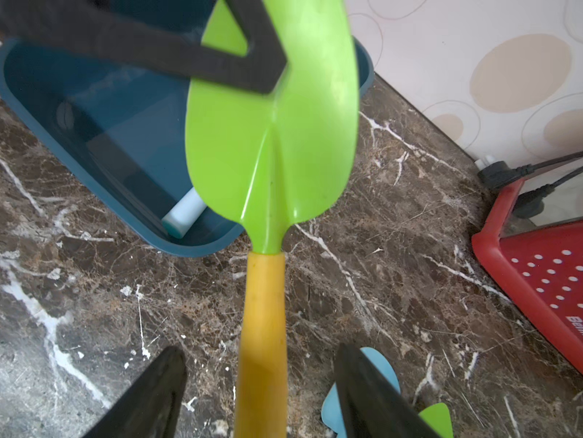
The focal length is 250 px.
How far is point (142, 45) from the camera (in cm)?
7.1
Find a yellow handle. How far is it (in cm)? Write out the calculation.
Pixel: (262, 370)
Endpoints: (239, 344), (286, 346)
Apparent span = √((286 − 239)² + (346 − 344)²) = 47 px
Actual span ≈ 1.8 cm
Depth = focal length × actual span ÷ apparent span = 250 × 1.8 ÷ 47 = 9.6 cm
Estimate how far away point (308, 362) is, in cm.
25.8
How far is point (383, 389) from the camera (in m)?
0.070
